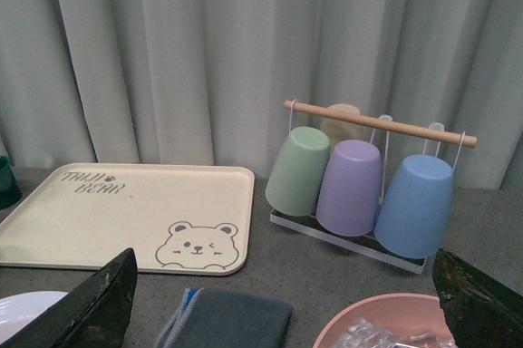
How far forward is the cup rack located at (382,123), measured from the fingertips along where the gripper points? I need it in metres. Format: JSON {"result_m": 0.385}
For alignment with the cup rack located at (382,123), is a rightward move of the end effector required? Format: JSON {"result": true}
